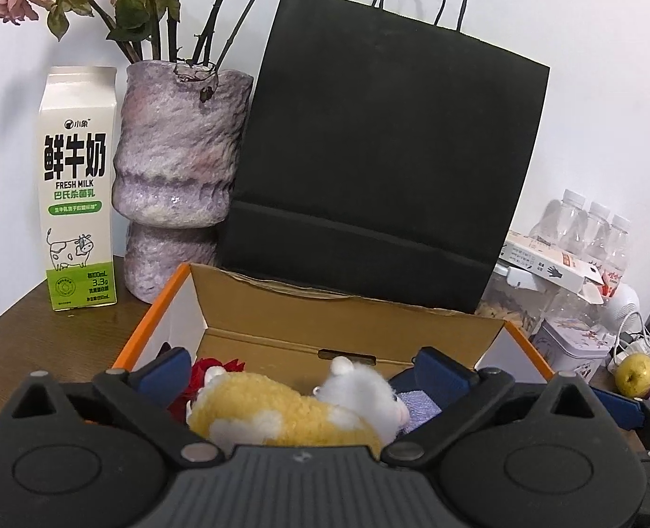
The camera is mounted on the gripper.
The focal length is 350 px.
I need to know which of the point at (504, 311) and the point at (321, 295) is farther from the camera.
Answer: the point at (504, 311)
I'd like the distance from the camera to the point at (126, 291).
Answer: 339 mm
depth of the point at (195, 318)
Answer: 288 mm
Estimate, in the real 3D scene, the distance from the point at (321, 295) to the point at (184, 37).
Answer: 336 mm
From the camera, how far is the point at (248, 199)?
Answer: 293 mm
